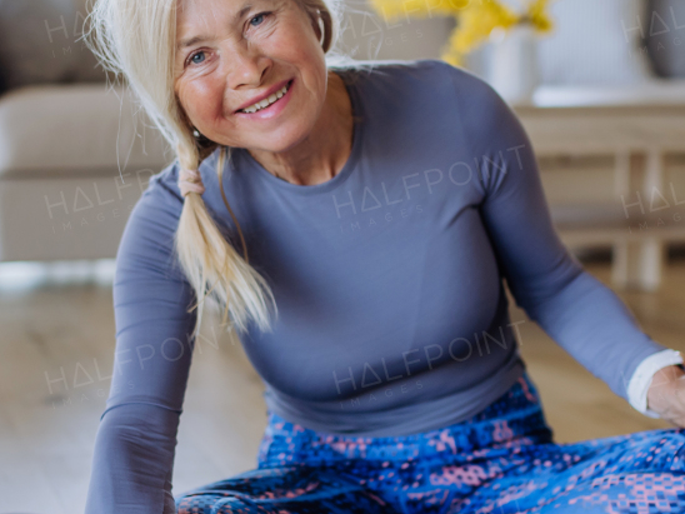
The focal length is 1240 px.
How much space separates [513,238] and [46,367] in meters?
1.30

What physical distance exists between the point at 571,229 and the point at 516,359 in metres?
1.66

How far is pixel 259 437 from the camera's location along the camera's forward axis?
1.88m

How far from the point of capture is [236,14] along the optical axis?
107 centimetres

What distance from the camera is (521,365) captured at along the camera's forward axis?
4.47 ft

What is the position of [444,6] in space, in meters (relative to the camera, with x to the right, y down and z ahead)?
(0.21, -0.52, 2.60)

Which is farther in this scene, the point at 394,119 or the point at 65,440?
the point at 65,440

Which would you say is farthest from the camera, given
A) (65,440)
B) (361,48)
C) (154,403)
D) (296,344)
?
(361,48)

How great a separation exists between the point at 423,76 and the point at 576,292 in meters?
0.27

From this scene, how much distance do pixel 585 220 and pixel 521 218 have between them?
70.0 inches

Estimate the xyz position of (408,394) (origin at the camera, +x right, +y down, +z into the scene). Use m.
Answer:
(0.07, 0.14, 1.27)

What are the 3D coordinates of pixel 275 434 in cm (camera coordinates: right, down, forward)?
(-7, 19, 134)

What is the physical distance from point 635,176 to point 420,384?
180 centimetres

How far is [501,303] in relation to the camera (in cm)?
131

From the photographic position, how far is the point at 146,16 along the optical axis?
41.8 inches

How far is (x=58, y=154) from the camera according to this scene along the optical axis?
299cm

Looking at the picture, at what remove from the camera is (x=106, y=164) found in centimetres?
305

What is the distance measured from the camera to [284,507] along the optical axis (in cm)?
119

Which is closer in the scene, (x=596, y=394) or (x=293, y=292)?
(x=293, y=292)

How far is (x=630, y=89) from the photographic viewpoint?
3.59 m

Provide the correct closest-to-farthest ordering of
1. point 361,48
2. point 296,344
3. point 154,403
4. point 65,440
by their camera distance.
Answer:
point 154,403 < point 296,344 < point 65,440 < point 361,48

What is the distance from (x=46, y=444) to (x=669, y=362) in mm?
1057

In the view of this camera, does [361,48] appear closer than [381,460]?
No
